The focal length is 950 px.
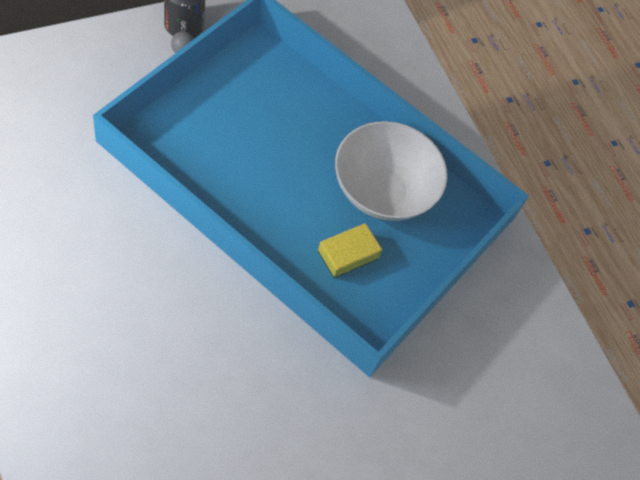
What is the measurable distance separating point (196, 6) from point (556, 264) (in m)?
1.157

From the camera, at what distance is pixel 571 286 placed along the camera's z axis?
7.626 ft

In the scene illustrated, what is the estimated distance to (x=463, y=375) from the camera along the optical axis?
1.483 meters

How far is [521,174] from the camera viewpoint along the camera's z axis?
8.083 feet

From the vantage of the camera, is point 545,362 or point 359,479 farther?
point 545,362

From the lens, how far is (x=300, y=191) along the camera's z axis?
159.7 cm

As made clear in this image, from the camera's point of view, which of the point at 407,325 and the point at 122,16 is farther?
the point at 122,16

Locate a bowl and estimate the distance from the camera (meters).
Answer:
(390, 170), 1.639 meters

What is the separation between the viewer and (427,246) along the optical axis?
158.2 centimetres

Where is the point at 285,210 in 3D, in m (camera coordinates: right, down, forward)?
(-0.057, -0.049, 1.576)

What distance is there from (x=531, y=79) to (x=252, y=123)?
1221 mm

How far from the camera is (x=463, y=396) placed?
1.466 metres

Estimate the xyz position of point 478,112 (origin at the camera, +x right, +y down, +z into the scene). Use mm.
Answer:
(422, -339, 2541)

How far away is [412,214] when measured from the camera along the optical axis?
5.019 feet

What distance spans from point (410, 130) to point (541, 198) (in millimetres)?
924

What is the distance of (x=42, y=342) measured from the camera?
1411 millimetres

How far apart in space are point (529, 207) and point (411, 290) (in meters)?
0.974

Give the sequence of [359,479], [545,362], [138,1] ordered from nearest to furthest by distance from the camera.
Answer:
[359,479]
[545,362]
[138,1]
